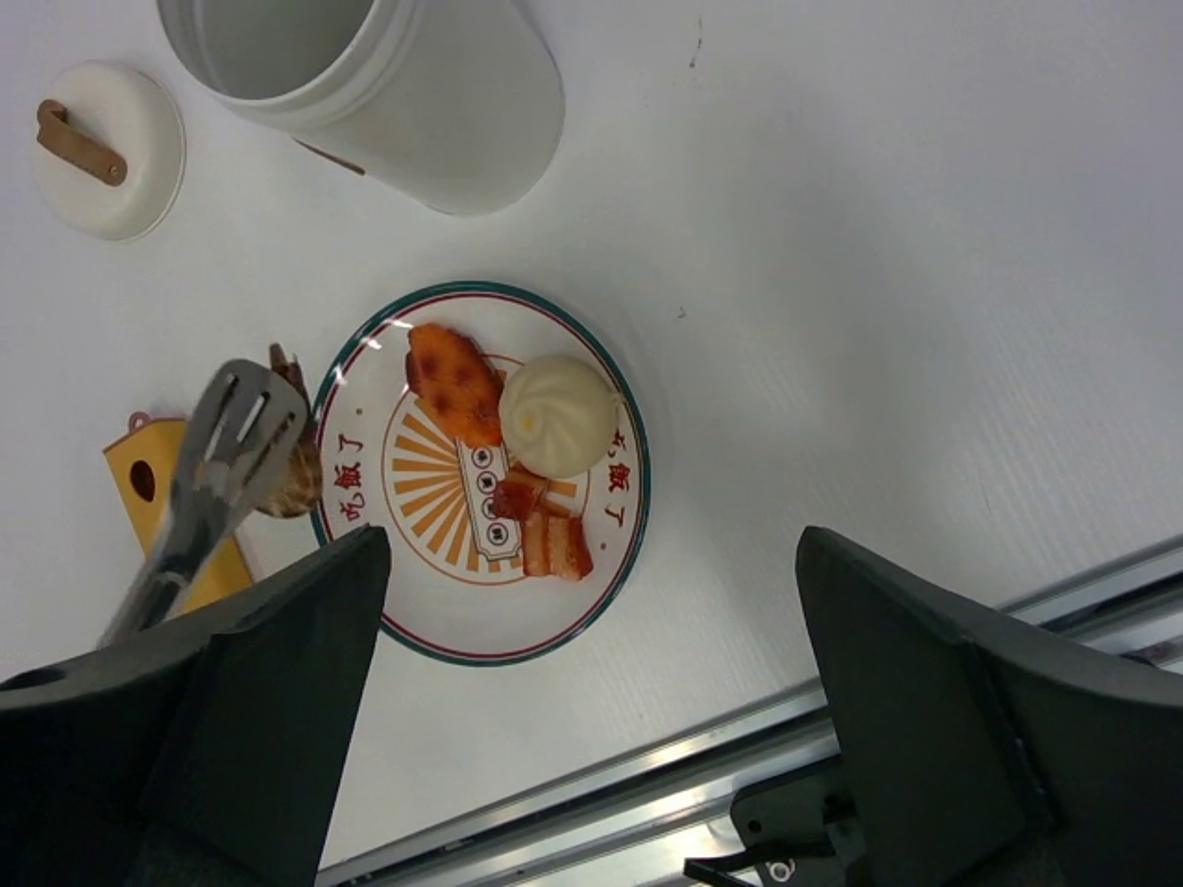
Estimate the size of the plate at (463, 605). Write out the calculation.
Physical size ≈ 20.0 cm
Edges: (481, 283), (481, 664)
Apparent size = 664 - 283 = 381 px
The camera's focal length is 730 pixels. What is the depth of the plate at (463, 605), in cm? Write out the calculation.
Distance from the camera = focal length · physical size / apparent size = 730 · 20.0 / 381 = 38.3 cm
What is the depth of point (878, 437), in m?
0.333
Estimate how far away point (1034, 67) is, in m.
0.306
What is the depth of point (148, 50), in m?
0.452
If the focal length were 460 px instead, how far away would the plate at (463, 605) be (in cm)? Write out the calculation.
Distance from the camera = focal length · physical size / apparent size = 460 · 20.0 / 381 = 24.1 cm
